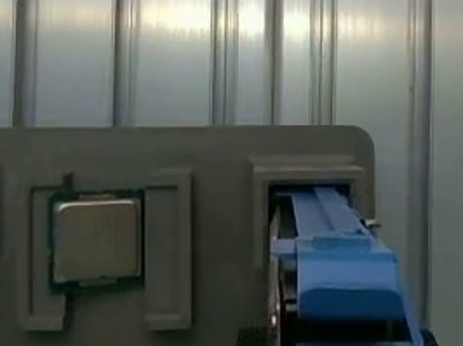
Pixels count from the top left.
(1) Set the gripper width for the processor chip near (x=98, y=240): how wide is it?
Solution: 1.3 inches.
(2) How far away from the viewer does the holder near (x=202, y=162) sit?
Solution: 10.6 inches.
(3) how far away is the holder near (x=202, y=162) from the processor chip near (x=98, y=240)
Solution: 1.9 inches.
